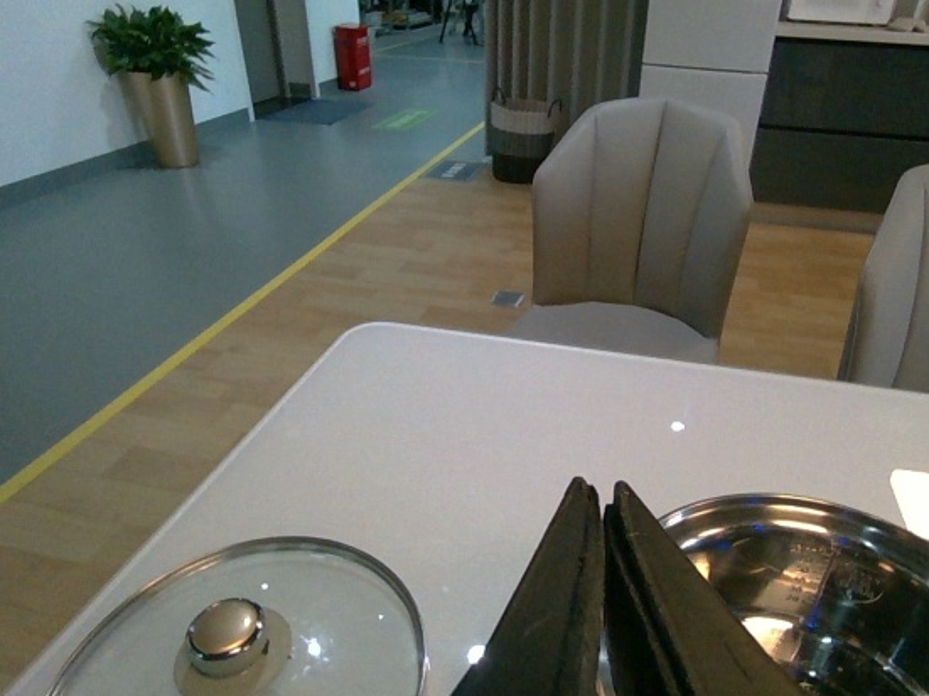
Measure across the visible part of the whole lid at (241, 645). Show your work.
Actual size: about 23.1 cm
Opposite edges: (80, 647), (423, 644)
Size in the image = sqrt((423 - 80)^2 + (647 - 644)^2) = 343 px
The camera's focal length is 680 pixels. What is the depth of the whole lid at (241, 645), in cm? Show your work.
Distance = focal length * actual size / size in the image = 680 * 23.1 / 343 = 45.8 cm
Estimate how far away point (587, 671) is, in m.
0.064
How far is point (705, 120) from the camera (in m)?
1.400
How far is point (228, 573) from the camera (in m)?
0.523
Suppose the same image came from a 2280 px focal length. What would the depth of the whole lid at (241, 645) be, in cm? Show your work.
Distance = focal length * actual size / size in the image = 2280 * 23.1 / 343 = 153.6 cm
